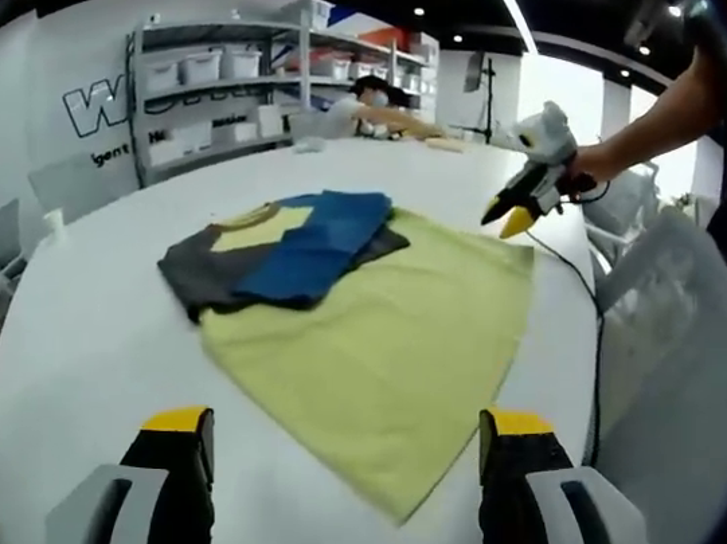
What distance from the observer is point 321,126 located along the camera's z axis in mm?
1529

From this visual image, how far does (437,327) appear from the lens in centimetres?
23.6

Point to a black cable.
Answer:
(582, 280)

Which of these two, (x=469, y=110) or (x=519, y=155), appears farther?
(x=469, y=110)

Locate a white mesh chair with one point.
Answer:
(680, 353)

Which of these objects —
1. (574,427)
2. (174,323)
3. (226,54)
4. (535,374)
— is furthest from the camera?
(226,54)

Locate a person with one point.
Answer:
(371, 105)

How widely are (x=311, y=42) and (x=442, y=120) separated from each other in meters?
3.376

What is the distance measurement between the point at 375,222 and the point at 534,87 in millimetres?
6087

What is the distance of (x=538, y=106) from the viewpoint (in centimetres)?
408.5

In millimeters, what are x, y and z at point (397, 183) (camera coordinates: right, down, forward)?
(77, -201, 623)

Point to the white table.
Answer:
[89,353]

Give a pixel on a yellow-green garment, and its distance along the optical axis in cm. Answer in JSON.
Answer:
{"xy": [385, 327], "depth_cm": 23.5}

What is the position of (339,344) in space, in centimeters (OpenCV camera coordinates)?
(-1.9, 5.6, 21.6)

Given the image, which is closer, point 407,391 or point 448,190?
point 407,391

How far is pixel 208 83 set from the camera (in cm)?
151.6

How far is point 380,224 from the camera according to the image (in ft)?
1.309

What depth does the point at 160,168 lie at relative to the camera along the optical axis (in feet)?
5.021

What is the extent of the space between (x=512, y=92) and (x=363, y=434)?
6277 mm

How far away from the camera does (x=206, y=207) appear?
1.644ft

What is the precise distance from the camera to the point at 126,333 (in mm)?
206

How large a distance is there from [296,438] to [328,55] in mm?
4043
